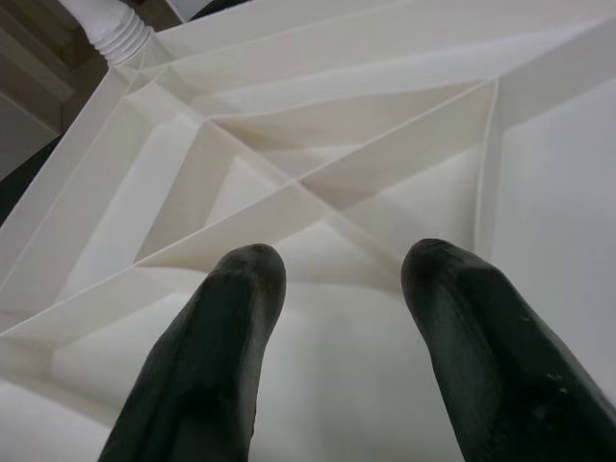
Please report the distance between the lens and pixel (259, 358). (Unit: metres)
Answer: 0.071
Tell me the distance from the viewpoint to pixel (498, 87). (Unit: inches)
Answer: 6.2
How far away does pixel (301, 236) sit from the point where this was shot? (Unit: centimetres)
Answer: 18.3
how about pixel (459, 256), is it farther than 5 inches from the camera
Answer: No
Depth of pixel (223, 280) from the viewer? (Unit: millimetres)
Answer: 75
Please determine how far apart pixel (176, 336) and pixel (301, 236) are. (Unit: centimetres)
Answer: 12.2
